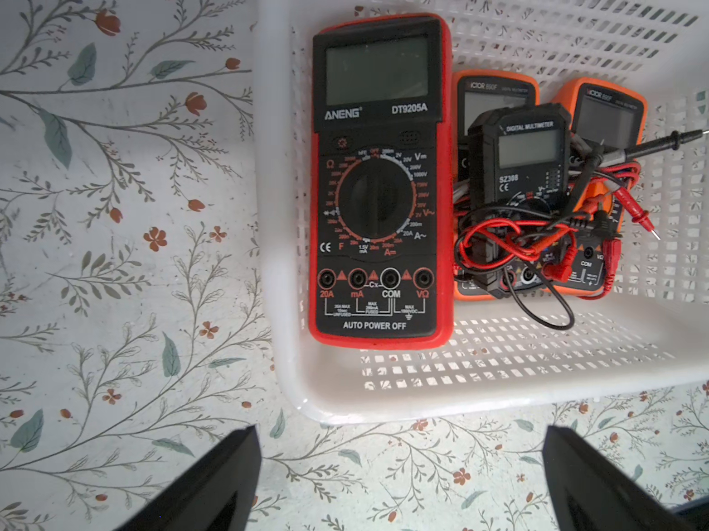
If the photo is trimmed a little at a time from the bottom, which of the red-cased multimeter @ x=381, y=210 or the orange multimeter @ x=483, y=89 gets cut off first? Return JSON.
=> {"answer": "the red-cased multimeter"}
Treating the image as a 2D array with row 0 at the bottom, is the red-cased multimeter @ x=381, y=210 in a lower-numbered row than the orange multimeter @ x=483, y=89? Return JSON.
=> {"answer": "yes"}
